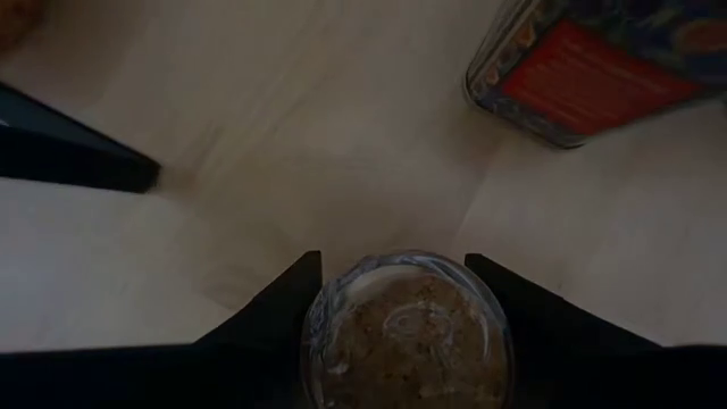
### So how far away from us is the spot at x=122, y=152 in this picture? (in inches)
4.4 in

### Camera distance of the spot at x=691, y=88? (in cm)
6.9 cm

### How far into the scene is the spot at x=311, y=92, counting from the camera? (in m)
0.128 m

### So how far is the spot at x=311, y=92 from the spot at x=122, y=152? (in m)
0.062 m

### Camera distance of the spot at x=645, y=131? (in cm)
12.6 cm

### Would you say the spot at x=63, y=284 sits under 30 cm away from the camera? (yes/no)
yes

